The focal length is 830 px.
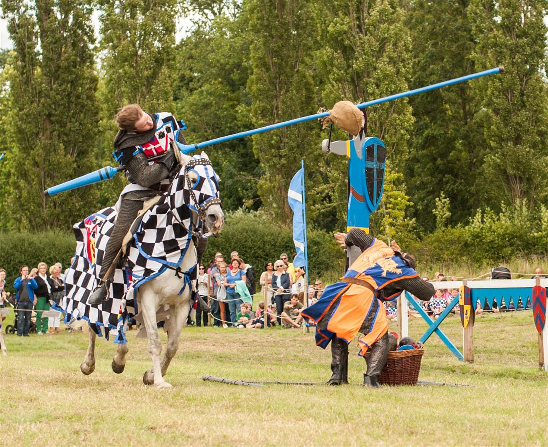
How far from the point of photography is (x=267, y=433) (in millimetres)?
5777

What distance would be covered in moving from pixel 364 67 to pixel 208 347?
18.5 meters

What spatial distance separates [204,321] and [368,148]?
13.1 m

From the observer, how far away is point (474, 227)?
31.9 metres

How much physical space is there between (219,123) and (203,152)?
3843 centimetres

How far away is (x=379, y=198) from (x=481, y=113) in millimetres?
30795

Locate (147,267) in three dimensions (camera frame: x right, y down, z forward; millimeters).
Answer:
(-1305, 449, 8547)

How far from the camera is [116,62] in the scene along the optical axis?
34281 millimetres

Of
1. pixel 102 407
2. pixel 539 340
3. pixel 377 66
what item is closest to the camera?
pixel 102 407

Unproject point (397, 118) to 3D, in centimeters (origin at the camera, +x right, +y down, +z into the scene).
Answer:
(480, -408, 3228)

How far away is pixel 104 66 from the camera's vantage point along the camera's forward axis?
44188 millimetres

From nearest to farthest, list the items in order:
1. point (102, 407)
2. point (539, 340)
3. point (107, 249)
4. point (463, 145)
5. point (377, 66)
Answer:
1. point (102, 407)
2. point (107, 249)
3. point (539, 340)
4. point (377, 66)
5. point (463, 145)

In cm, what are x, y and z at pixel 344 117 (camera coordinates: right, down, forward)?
(82, -122, 956)

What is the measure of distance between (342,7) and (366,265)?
25226mm

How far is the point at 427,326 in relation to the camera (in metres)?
18.4

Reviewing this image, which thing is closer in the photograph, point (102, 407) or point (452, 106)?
point (102, 407)

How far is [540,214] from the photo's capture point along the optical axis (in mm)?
31594

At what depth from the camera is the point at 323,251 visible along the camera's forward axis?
3297 cm

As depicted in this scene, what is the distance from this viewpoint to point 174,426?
19.9 ft

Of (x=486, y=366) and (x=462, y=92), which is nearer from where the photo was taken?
(x=486, y=366)

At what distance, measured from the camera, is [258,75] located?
3503 centimetres

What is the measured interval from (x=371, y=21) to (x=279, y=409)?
27226mm

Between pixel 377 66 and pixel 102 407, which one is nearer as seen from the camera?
pixel 102 407
